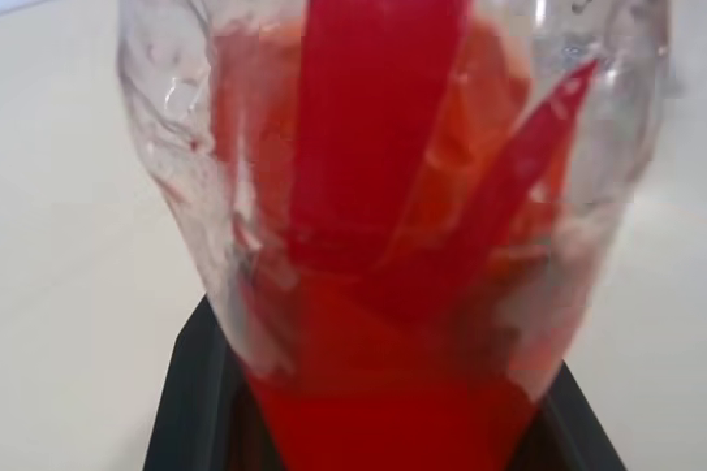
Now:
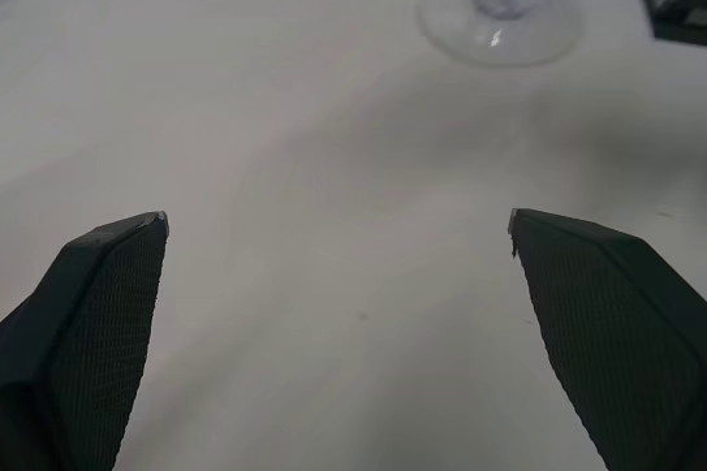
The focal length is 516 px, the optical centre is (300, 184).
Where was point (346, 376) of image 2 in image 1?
out of view
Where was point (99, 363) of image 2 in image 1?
on the gripper
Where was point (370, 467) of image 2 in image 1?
out of view
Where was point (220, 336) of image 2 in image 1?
out of view
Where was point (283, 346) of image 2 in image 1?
out of view
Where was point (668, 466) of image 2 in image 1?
on the gripper
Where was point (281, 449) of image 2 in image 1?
out of view
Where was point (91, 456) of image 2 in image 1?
on the gripper
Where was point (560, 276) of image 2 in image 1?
on the gripper
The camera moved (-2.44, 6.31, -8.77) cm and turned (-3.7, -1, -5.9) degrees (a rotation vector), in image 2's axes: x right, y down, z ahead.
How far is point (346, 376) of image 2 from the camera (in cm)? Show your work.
Same point in image 1: out of view, so can't triangulate
Depth by eye ≈ 15.4 cm
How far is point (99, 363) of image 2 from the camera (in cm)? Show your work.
Same point in image 1: it moves with the camera, so can't triangulate
Depth by eye ≈ 7.0 cm
